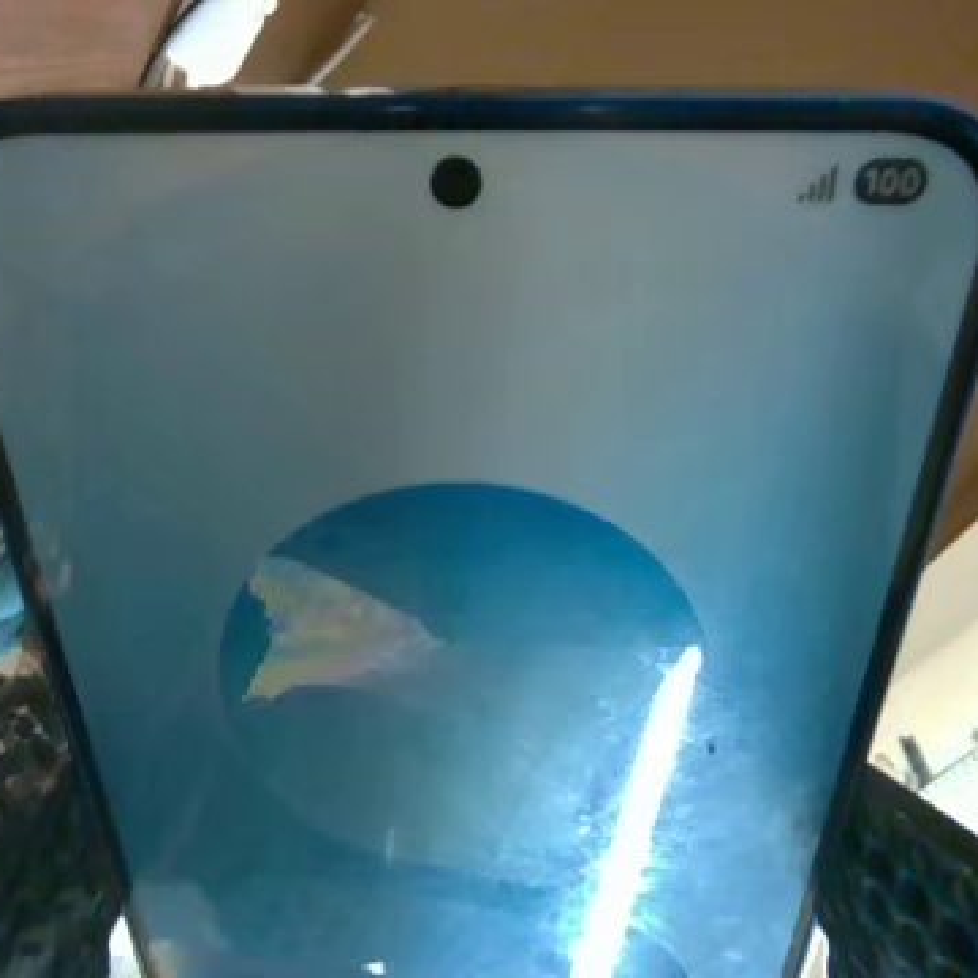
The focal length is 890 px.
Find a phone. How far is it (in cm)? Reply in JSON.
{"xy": [465, 378], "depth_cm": 6.8}
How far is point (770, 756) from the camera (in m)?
0.084
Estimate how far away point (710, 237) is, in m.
0.062
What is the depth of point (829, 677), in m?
0.080
